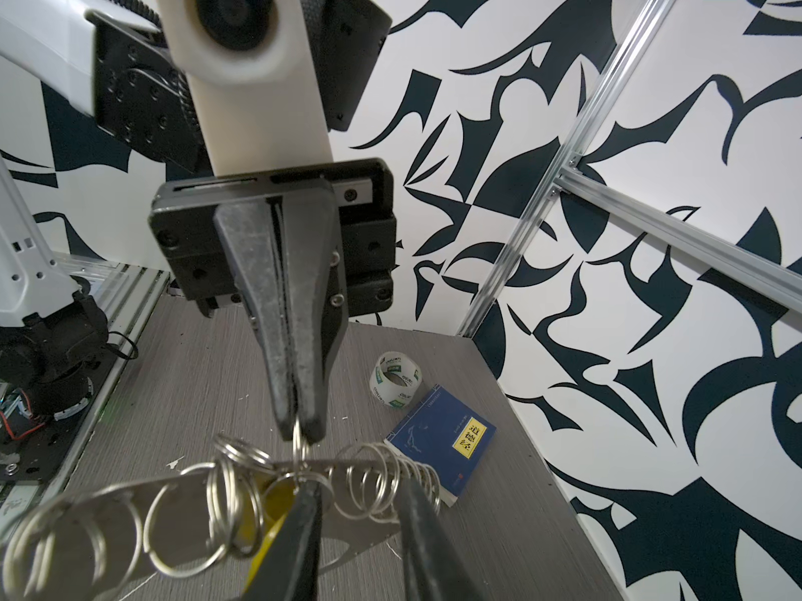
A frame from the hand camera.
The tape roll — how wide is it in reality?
Around 0.083 m, I'd say.
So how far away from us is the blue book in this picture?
Approximately 0.571 m.
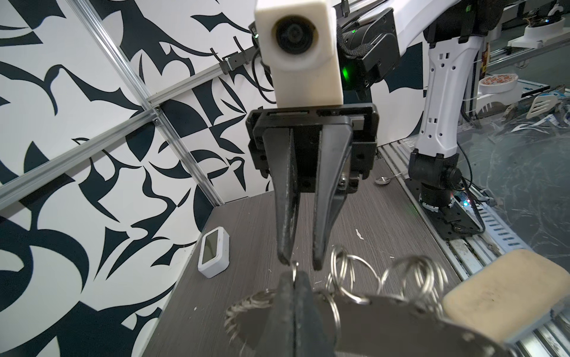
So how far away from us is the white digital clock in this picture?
Approximately 0.601 m.
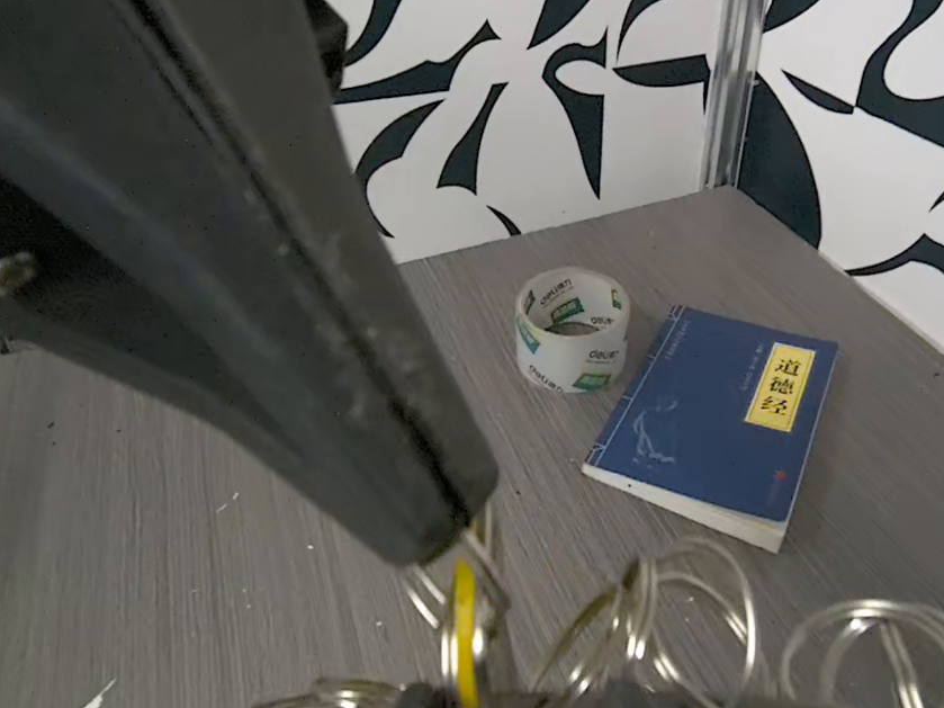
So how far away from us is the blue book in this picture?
Approximately 0.506 m.
